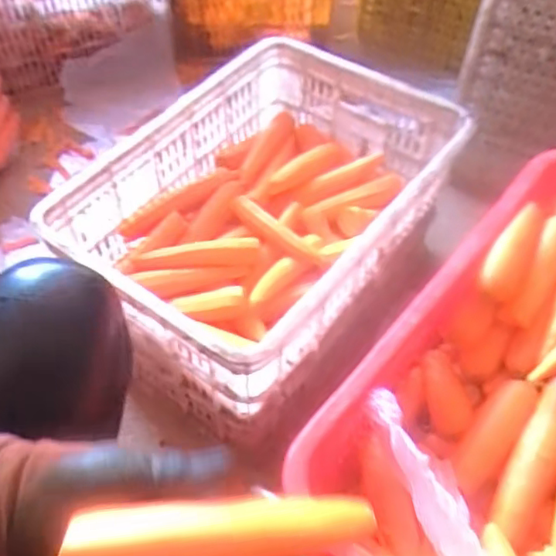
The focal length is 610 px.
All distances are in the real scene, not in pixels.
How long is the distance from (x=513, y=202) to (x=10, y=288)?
566 millimetres

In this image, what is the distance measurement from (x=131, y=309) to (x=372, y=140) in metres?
0.52

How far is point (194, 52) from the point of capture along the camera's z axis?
4.671ft

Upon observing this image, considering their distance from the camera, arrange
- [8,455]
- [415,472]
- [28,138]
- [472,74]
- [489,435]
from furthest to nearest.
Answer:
[28,138] → [472,74] → [489,435] → [415,472] → [8,455]

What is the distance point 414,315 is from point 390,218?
0.541 ft

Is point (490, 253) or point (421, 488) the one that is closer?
point (421, 488)

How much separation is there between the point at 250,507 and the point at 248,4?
46.53 inches

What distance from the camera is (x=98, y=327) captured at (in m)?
0.49

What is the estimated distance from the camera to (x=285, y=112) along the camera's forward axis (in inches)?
41.82

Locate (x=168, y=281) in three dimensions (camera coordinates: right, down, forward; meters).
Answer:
(-0.150, 0.005, 0.822)

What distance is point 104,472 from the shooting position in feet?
1.10

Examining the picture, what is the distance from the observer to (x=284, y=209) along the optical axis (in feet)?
3.13

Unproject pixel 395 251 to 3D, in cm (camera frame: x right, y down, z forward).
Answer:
(17.4, -3.9, 92.1)

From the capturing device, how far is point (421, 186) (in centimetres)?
78.9

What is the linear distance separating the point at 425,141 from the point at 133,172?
17.81 inches

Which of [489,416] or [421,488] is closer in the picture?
[421,488]

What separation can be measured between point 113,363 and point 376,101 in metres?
0.65

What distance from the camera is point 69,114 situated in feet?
4.07

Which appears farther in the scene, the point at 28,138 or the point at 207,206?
the point at 28,138

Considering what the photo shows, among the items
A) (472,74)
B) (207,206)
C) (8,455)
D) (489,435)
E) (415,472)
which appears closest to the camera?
(8,455)

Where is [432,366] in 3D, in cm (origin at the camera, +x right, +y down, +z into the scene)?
(18.5, 10.6, 73.8)

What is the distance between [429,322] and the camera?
0.72 metres

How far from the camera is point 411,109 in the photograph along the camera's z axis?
3.161ft
